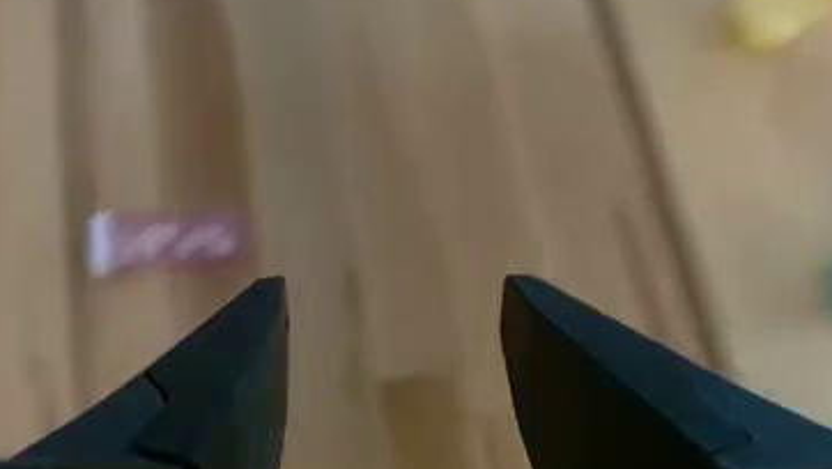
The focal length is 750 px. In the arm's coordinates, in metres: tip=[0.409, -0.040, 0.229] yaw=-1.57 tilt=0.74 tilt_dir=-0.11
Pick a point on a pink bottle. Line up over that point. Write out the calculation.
Pink bottle: pixel (168, 242)
Spot straight below the gripper: (306, 417)
Gap right in the image: about -0.065 m
Gap up in the image: about 0.075 m
Image right, in the arm's axes = (cos(yaw), sin(yaw)) = (cos(-1.57), sin(-1.57)) = (0.001, -1.000)
Image up, in the arm's axes = (-sin(yaw), cos(yaw)) = (1.000, 0.001)
Move = gap right * image right + gap up * image up = -0.065 * (0.001, -1.000) + 0.075 * (1.000, 0.001) = (0.075, 0.065) m
New position = tip + move = (0.409, -0.040) + (0.075, 0.065) = (0.484, 0.025) m
Distance to move = sqrt(0.075^2 + 0.065^2) = 0.099 m
Lined up before moving (within 0.02 m)? 0.099 >= 0.02, so no
